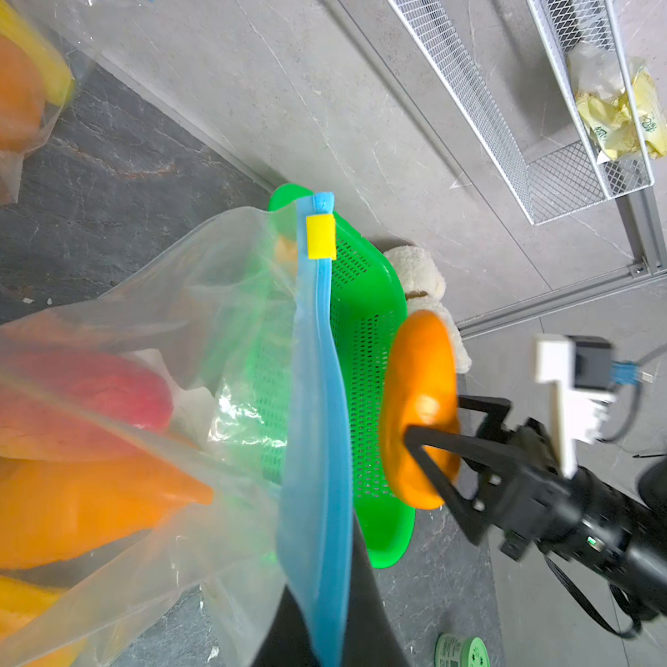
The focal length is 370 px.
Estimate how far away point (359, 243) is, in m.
0.524
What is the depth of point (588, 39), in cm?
38.4
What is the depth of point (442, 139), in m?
0.530
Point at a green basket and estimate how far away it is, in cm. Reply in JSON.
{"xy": [366, 288], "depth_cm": 58.7}
